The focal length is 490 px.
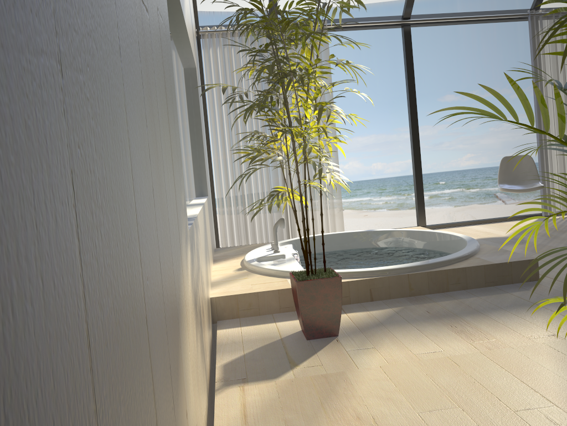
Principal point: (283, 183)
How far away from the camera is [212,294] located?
2.57 metres

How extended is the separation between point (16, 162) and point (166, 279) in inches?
25.4

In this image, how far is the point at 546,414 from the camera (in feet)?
4.53

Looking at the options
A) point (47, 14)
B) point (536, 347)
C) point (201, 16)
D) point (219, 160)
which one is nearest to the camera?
point (47, 14)

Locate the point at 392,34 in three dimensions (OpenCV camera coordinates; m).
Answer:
(3.36, -4.59, 15.07)

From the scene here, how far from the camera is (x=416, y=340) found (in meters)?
2.01

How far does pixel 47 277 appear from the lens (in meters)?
0.32

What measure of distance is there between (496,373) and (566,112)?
4.17 metres

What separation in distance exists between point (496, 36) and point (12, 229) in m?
16.4

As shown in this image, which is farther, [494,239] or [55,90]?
[494,239]

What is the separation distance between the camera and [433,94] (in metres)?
15.0

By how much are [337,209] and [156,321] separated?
13.3ft

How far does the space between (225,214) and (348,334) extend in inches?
102

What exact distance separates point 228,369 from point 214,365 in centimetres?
48

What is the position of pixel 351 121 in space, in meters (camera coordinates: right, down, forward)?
(2.11, -1.93, 15.23)

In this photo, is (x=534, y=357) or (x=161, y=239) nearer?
(x=161, y=239)

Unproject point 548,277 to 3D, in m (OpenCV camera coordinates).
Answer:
(1.51, 0.53, 2.79)

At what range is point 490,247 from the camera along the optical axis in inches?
125

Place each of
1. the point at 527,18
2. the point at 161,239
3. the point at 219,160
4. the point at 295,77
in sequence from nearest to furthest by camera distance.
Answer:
the point at 161,239 < the point at 295,77 < the point at 219,160 < the point at 527,18

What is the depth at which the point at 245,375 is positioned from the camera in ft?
5.98

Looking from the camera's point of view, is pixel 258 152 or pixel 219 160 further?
pixel 219 160

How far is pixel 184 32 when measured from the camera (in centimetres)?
275

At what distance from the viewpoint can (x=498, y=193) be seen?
14840 mm
